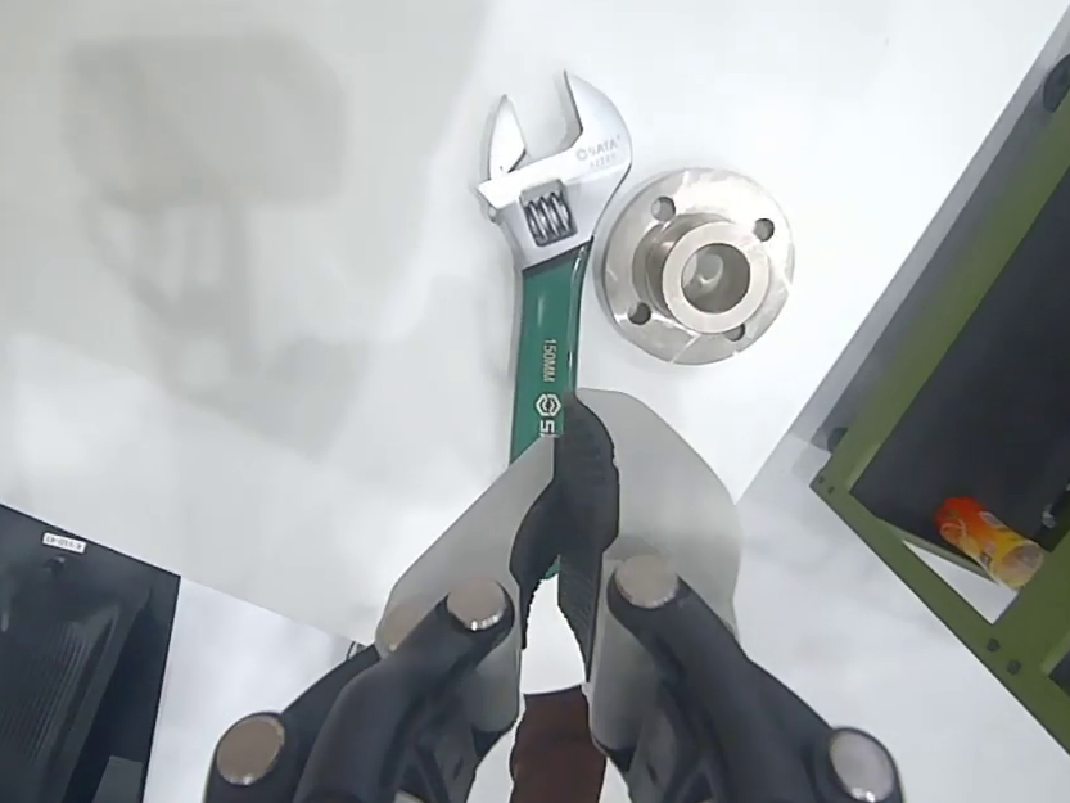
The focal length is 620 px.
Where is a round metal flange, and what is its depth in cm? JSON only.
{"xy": [698, 253], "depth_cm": 16.9}
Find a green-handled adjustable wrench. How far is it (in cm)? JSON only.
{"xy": [549, 207], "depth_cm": 17.1}
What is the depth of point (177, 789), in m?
0.584
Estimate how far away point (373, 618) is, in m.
0.230
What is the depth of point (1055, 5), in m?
0.160
